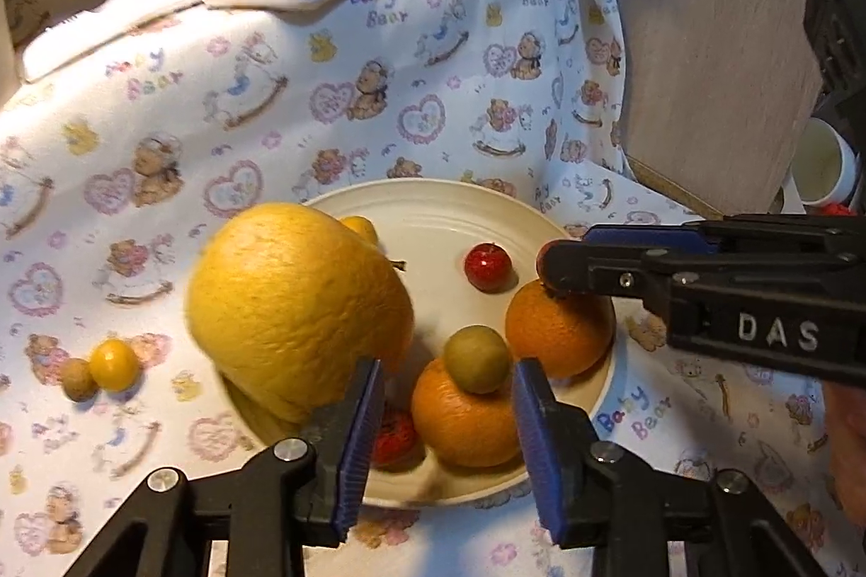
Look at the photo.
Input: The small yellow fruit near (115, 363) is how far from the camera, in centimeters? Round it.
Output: The small yellow fruit near (115, 363) sits about 17cm away.
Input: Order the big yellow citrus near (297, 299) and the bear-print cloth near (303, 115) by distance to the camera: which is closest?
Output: The big yellow citrus is nearer.
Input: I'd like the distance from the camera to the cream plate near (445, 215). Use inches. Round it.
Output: Somewhere near 11in.
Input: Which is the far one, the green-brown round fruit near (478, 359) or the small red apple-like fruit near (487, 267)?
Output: The small red apple-like fruit is further.
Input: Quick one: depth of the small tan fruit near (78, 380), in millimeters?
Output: It's 161mm away.
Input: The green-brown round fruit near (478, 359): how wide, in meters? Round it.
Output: Around 0.02m, I'd say.
